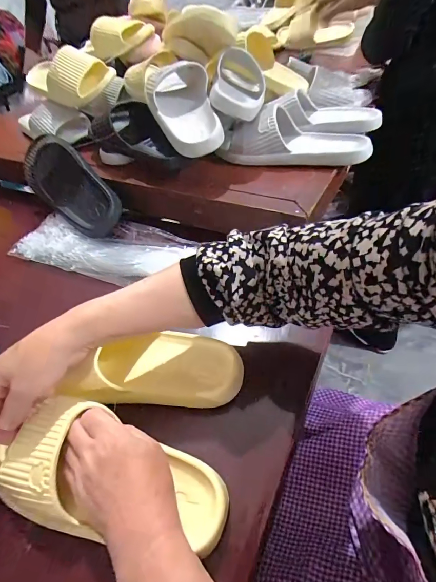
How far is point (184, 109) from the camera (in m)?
0.537
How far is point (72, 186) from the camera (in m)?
0.572
